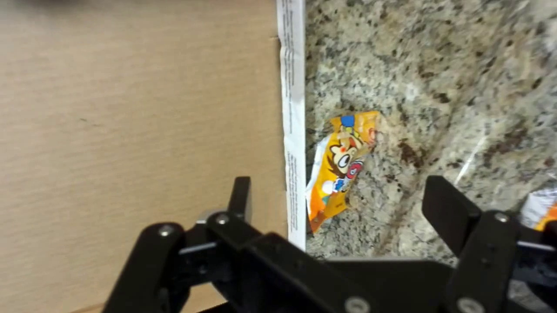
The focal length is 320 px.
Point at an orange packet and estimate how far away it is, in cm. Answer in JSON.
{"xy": [341, 167], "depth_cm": 29.3}
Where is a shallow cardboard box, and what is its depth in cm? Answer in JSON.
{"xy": [174, 116], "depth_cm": 24.6}
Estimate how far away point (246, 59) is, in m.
0.24
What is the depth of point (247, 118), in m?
0.27
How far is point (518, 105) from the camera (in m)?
0.20
